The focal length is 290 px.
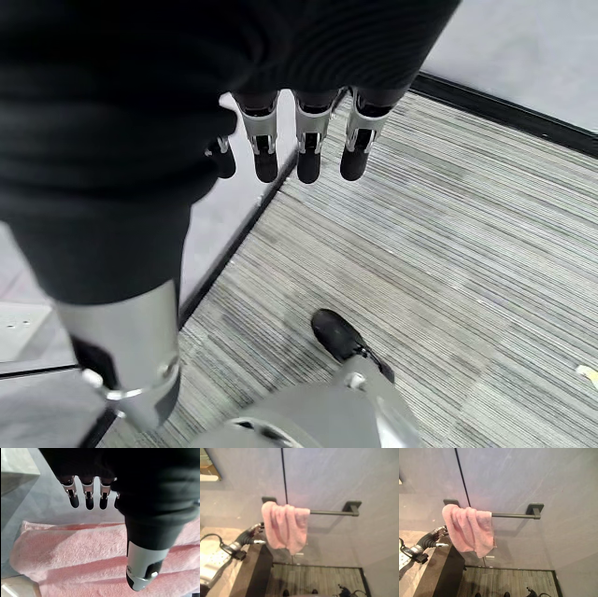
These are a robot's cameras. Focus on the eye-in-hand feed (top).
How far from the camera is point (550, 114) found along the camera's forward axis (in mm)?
583

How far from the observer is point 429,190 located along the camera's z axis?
26.13 inches

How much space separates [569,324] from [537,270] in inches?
4.19

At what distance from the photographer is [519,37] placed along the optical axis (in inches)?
20.29

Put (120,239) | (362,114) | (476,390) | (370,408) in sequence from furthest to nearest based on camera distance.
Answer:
(476,390)
(370,408)
(362,114)
(120,239)

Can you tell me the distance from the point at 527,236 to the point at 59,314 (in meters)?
0.747

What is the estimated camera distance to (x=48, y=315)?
39.7cm

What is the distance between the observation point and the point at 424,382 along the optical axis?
1.820ft

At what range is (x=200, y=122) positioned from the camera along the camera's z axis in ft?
0.191

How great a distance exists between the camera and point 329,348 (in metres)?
0.579

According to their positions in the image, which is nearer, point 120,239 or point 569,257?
point 120,239

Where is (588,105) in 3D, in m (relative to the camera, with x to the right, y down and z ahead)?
(0.553, -0.242, 0.523)

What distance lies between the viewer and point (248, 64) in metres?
0.061

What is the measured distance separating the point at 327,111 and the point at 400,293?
22.00 inches

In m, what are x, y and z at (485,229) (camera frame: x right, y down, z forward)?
(0.417, -0.019, 0.612)

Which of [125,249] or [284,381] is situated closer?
[125,249]

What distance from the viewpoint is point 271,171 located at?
0.183 meters

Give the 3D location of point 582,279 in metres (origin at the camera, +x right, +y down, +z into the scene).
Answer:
(0.557, 0.077, 0.544)

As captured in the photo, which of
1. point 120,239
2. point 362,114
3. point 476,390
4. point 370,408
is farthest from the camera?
point 476,390

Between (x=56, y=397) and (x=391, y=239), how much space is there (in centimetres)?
69.1

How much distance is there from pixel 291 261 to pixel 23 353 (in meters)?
0.484

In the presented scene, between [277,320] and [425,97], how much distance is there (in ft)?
2.138

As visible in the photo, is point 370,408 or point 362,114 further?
point 370,408
